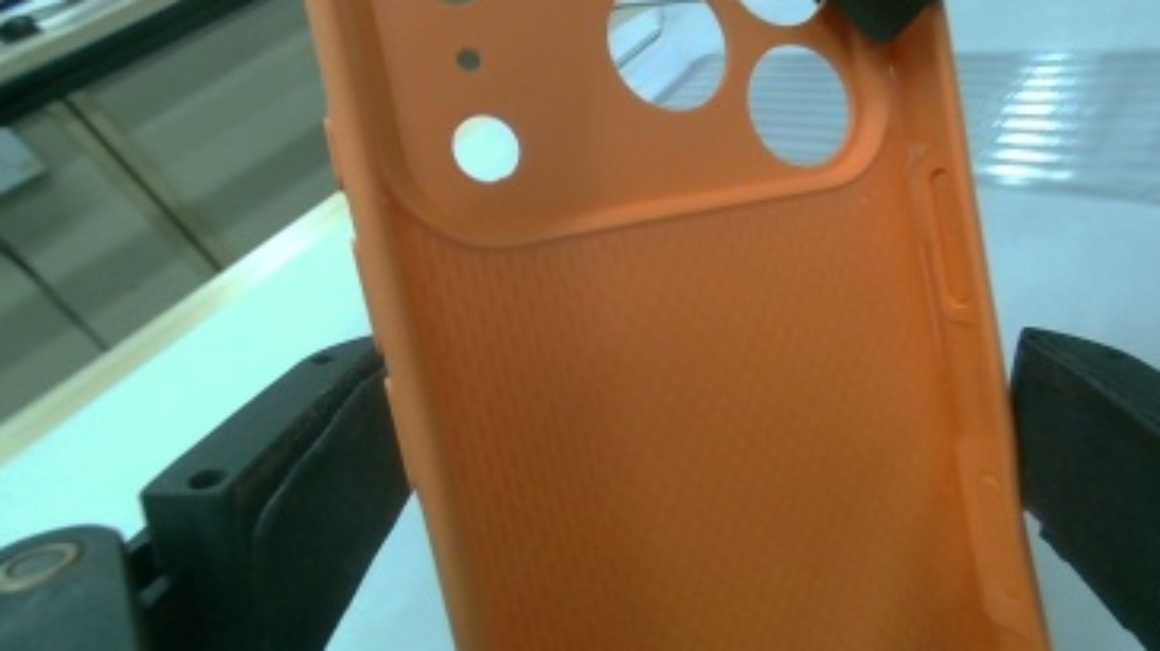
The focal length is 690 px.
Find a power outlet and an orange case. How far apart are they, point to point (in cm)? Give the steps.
Power outlet: at (1, 166), depth ≈ 107.4 cm
Orange case: at (684, 328), depth ≈ 8.2 cm
Offset in the image plane ≈ 103.1 cm
Depth offset = 107.4 − 8.2 = 99.2 cm
Distance = √(offset in the image plane² + depth offset²) = √(103.1² + 99.2²) = 143.1 cm
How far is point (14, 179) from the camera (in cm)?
108.8
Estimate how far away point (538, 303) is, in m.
0.08
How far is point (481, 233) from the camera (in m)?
0.08
